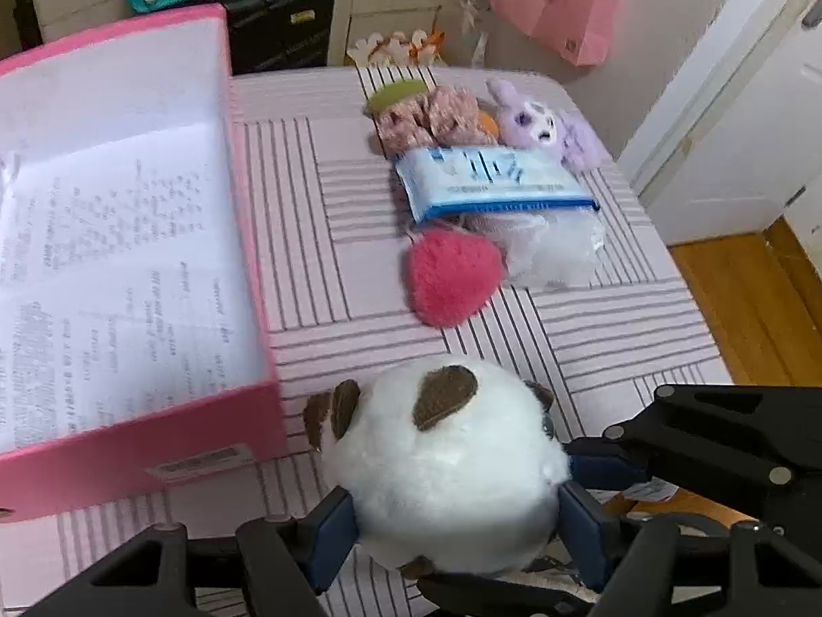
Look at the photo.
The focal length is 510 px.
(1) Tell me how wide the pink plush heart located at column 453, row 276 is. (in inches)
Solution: ~2.3 inches
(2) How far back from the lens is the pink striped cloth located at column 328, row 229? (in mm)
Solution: ~328 millimetres
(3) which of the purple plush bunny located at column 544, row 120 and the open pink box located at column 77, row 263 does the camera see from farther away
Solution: the purple plush bunny
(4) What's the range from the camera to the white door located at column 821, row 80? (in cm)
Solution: ~76.0 centimetres
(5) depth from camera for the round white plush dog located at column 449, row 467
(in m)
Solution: ~0.139 metres
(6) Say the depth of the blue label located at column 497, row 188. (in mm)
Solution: ~311 millimetres
